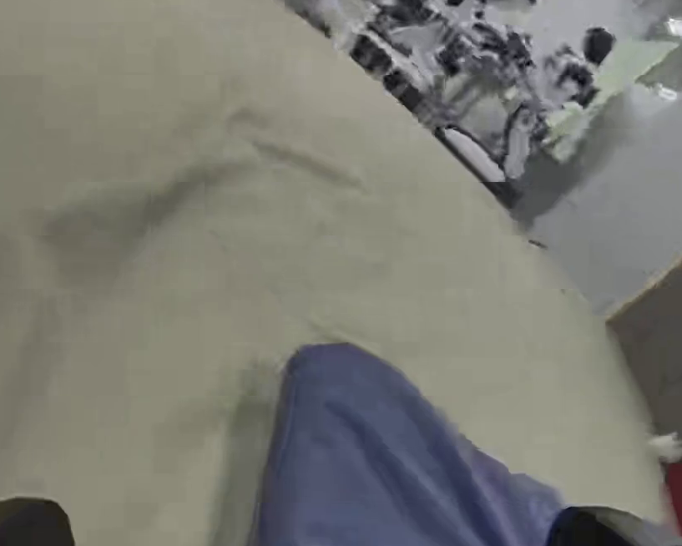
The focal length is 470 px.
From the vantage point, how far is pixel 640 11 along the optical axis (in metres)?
4.553

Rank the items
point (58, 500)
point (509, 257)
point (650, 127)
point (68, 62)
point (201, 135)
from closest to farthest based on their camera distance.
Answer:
point (58, 500) → point (68, 62) → point (201, 135) → point (509, 257) → point (650, 127)

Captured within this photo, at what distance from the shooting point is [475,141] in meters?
3.073

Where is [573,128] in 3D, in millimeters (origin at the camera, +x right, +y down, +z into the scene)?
(1836, -1146, 3381)

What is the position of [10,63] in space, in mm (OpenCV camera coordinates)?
(-160, -105, 182)

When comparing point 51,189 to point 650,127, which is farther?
point 650,127

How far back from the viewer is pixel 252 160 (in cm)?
29.4

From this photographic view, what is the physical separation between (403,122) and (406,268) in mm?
497

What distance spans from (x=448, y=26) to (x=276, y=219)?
368.9cm

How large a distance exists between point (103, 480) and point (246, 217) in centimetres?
16.3

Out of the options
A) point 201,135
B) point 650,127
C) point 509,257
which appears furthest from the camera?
point 650,127

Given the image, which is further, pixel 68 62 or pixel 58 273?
pixel 68 62

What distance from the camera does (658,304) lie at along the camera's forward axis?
1.145 meters

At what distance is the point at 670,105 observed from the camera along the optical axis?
2.598 meters

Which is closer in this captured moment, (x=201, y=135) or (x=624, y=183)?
(x=201, y=135)

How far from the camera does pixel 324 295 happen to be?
256 mm

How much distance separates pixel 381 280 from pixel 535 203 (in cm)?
340.4

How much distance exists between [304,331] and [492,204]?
0.817 m

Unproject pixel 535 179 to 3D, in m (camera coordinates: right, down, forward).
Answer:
(1.560, -0.756, 3.579)

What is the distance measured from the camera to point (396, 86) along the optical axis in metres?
3.506

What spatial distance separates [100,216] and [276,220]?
0.375 ft

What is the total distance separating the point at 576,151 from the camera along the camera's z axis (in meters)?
3.352

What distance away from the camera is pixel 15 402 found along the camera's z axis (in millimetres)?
103
